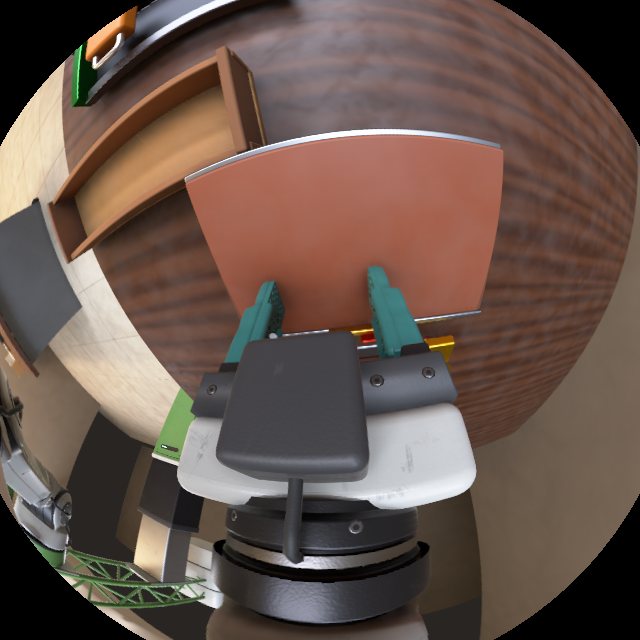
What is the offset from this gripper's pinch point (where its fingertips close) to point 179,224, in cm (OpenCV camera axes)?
(-14.7, -7.6, 2.2)

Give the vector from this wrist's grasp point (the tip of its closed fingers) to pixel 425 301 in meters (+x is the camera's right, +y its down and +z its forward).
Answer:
(0.082, 0.007, 0.005)

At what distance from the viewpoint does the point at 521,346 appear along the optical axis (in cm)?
27.4

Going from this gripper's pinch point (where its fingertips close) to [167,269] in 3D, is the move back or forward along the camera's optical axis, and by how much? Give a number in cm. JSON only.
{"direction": "forward", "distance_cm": 5.3}

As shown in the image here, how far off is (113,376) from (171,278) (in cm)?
332.2

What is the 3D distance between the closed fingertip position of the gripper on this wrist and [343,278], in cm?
1.7

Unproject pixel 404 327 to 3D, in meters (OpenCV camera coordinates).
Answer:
(0.038, 0.003, 0.095)

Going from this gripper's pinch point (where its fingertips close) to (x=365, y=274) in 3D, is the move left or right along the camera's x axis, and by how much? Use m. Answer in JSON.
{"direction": "right", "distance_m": 0.029}

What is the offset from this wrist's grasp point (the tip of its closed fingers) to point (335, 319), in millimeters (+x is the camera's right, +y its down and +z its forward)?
(10, 22, 20)

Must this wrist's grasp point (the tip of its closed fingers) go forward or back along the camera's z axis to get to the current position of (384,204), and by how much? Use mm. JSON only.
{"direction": "back", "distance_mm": 42}

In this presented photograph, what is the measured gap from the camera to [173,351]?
0.975 ft

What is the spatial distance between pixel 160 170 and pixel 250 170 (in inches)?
4.93

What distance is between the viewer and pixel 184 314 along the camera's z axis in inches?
9.85

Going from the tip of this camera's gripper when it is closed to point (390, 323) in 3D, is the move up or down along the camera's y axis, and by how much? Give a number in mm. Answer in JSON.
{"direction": "down", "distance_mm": 24}

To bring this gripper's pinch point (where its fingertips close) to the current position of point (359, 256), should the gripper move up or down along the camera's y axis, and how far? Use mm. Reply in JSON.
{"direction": "up", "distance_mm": 20}

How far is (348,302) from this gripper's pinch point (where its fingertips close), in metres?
0.022

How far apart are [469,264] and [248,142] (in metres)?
0.176

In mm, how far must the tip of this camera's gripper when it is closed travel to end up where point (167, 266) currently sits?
191

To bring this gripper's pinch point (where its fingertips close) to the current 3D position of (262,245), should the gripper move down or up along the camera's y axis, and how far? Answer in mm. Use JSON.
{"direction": "up", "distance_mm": 27}

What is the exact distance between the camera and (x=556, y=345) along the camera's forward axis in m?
0.275
